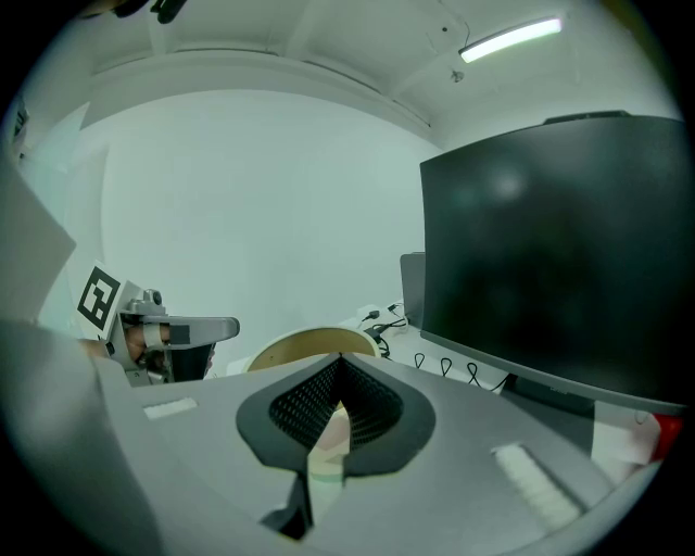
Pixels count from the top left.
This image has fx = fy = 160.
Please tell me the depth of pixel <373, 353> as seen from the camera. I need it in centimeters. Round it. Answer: 19 centimeters.
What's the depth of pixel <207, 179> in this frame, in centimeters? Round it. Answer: 76 centimeters.
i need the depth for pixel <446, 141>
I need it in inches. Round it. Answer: 85 inches.
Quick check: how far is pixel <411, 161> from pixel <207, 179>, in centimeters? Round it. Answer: 214 centimeters.
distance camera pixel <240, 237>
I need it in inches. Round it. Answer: 36 inches.
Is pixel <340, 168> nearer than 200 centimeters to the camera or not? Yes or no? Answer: Yes.
